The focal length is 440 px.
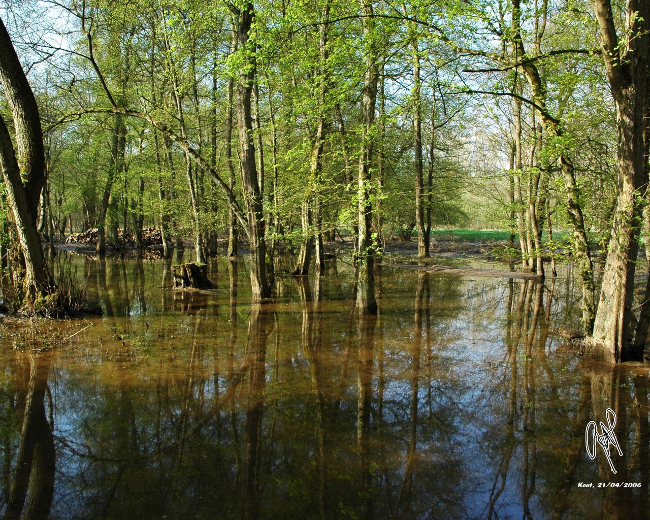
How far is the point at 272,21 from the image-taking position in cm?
1066

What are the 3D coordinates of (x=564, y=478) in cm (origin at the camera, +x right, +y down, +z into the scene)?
(213, 194, 395)

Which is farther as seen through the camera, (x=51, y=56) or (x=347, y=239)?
(x=347, y=239)

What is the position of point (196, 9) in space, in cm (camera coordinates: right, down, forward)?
(-372, -727, 1288)

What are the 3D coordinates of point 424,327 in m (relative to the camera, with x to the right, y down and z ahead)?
(2.17, 1.46, 9.66)

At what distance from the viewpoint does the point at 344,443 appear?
14.7 ft

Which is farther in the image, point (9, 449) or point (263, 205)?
point (263, 205)

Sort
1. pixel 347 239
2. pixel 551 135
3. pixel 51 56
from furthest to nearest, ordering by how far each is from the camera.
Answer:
pixel 347 239 → pixel 51 56 → pixel 551 135

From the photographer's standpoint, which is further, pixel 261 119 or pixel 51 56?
pixel 261 119

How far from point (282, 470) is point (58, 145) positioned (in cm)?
2667

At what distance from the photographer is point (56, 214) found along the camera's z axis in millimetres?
45938

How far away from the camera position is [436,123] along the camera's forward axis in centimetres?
2534

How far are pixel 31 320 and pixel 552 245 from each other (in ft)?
31.9

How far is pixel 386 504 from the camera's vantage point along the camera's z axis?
3.54 meters

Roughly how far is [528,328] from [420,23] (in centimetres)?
654

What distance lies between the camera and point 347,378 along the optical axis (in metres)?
6.44

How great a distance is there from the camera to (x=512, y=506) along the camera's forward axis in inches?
141

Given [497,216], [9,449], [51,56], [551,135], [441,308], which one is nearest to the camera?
[9,449]

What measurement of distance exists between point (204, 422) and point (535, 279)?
1675 cm

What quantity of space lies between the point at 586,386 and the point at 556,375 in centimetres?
51

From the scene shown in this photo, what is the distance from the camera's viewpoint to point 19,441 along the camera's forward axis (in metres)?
4.40

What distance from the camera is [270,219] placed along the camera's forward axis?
19.0 m

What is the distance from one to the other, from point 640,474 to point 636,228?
3.83m
